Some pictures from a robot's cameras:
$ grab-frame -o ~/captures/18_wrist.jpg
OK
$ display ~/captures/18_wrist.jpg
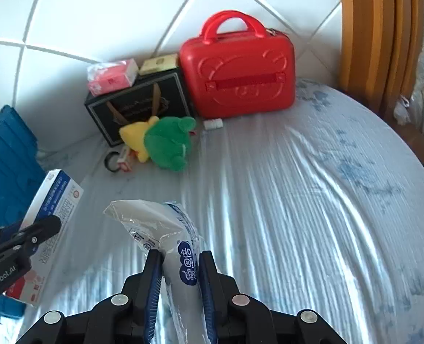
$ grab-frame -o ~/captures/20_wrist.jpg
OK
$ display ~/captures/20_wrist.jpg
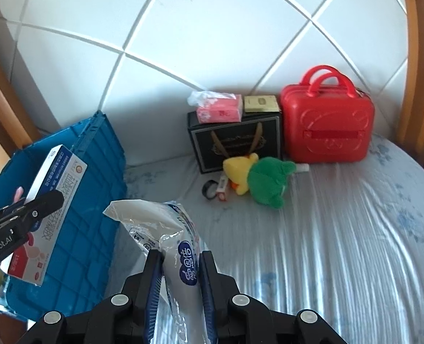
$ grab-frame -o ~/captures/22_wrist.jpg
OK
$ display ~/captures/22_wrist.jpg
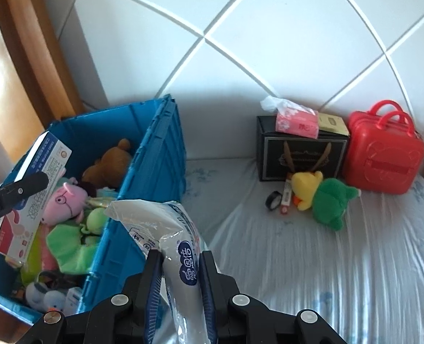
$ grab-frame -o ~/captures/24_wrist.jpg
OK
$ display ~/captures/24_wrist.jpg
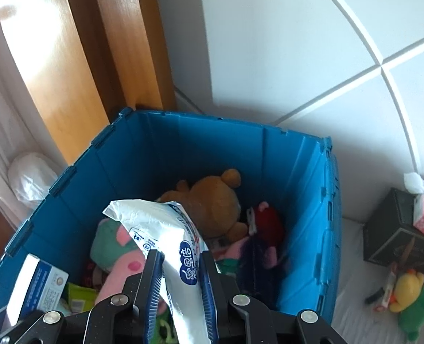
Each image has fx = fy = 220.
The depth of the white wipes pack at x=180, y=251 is 0.109 m.
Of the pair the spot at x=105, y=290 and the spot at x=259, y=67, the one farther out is the spot at x=259, y=67.
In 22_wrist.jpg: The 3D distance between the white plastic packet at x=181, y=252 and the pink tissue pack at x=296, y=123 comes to 0.532 m.
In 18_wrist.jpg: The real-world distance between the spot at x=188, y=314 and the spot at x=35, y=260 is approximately 0.148 m.
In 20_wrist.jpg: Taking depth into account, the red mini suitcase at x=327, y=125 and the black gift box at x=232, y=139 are 0.288 m apart.
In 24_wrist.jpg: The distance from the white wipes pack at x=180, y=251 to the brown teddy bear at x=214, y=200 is 0.317 m.
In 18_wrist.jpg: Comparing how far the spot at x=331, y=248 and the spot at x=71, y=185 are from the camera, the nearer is the spot at x=71, y=185.
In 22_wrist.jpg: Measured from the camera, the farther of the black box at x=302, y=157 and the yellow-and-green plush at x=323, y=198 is the black box.
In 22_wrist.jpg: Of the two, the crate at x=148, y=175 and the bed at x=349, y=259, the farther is the bed.
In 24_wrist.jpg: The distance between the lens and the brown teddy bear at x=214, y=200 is 0.425 m.
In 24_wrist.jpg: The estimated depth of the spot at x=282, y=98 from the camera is 0.448 m.
